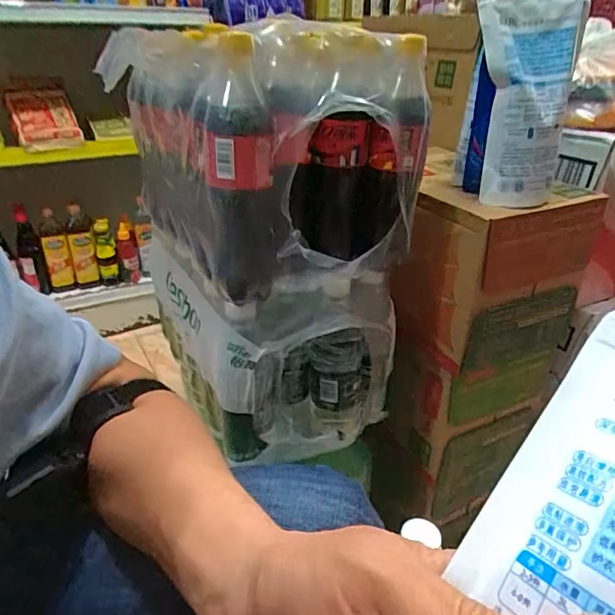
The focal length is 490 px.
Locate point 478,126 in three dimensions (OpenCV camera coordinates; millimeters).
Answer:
(193, -204, 550)

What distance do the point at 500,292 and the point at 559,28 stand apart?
0.914 ft

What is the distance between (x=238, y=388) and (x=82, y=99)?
117.3 cm

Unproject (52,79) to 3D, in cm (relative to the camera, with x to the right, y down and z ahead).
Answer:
(-69.7, -62.6, 133.6)

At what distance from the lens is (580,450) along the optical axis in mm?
156

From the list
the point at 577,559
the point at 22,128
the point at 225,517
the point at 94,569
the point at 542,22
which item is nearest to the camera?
the point at 577,559

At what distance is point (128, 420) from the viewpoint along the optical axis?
0.312 m

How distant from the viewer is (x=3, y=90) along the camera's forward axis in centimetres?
124.3

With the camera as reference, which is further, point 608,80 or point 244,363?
point 608,80

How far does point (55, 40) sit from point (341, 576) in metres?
1.551

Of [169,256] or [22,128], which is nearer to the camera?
[169,256]

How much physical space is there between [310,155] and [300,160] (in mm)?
14

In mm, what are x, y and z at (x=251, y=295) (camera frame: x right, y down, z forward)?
(-58, -13, 502)

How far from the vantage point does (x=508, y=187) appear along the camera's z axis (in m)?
0.532

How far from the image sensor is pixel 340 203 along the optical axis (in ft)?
1.754

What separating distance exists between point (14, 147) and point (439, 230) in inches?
43.60

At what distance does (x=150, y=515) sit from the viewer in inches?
9.95

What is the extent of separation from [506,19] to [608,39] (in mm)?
307

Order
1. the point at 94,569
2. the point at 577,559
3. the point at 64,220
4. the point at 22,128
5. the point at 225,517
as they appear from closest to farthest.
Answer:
the point at 577,559 < the point at 225,517 < the point at 94,569 < the point at 22,128 < the point at 64,220

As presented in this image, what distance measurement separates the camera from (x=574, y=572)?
0.446 ft

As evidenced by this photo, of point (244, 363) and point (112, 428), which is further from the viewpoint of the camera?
point (244, 363)

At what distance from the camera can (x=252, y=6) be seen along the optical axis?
52.70 inches

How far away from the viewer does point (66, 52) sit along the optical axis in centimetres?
130.2
